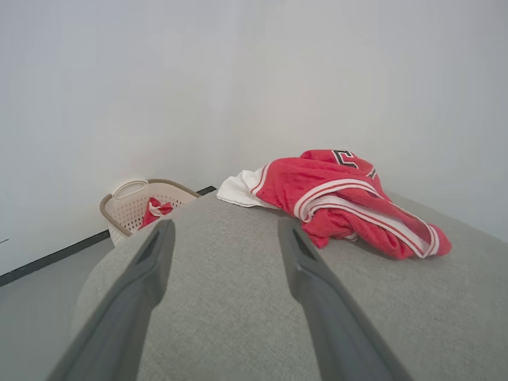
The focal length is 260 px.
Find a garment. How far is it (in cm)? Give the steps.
Location: (321, 186)
Edge pixels: (265, 165), (445, 253)
Apparent span = √((445 - 265)² + (253 - 165)²) = 200 px
Physical span ≈ 23.7 cm
Distance = focal length · physical span / apparent span = 260 · 23.7 / 200 = 30.8 cm
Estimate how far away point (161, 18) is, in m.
0.64
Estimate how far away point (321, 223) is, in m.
0.30
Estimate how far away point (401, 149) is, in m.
0.61
